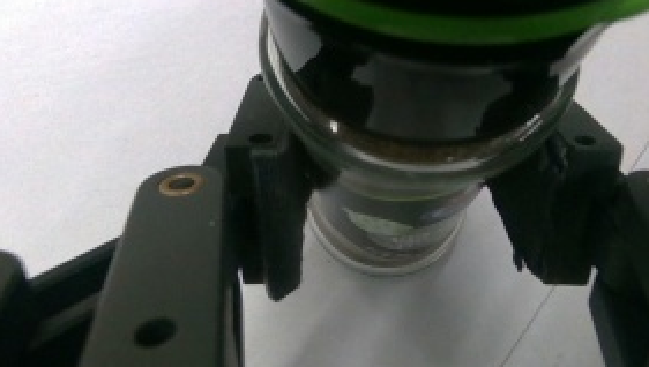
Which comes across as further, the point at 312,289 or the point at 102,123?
the point at 102,123

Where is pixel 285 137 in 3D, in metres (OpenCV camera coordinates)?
(-0.005, -0.006, 0.062)

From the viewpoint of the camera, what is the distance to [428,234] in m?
0.088

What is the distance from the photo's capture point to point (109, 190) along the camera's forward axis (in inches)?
5.66

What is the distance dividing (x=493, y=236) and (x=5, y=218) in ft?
0.431

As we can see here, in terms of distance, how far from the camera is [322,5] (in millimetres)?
33

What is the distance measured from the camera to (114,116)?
15.2cm

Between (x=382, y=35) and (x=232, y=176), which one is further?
(x=232, y=176)

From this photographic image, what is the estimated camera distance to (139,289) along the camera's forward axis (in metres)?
0.041

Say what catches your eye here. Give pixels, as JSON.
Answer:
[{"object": "small glass jar", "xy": [391, 208]}]

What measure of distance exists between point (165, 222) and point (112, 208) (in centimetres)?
10.3

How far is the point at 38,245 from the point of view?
139 millimetres

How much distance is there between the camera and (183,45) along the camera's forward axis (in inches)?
6.26

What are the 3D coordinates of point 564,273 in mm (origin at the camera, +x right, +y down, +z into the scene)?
(31, 12, 63)

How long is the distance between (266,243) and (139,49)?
11.8 cm

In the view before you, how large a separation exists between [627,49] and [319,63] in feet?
0.478

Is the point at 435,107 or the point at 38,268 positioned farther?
the point at 38,268

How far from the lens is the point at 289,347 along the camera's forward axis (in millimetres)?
126
